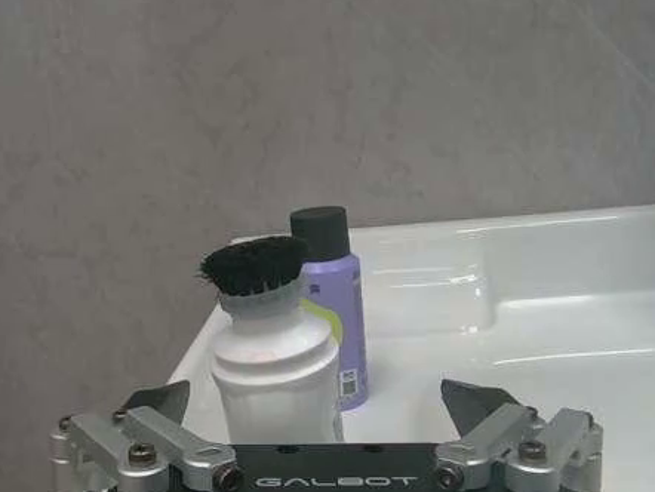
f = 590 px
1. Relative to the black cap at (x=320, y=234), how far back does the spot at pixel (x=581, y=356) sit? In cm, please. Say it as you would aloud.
eight centimetres
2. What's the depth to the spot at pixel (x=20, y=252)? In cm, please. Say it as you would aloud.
fifty-three centimetres
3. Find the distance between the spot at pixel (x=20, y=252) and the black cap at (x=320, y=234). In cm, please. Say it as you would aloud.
thirty-six centimetres
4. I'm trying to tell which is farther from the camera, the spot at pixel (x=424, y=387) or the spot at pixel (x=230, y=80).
the spot at pixel (x=230, y=80)
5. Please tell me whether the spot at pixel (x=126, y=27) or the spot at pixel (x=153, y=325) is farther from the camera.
the spot at pixel (x=153, y=325)
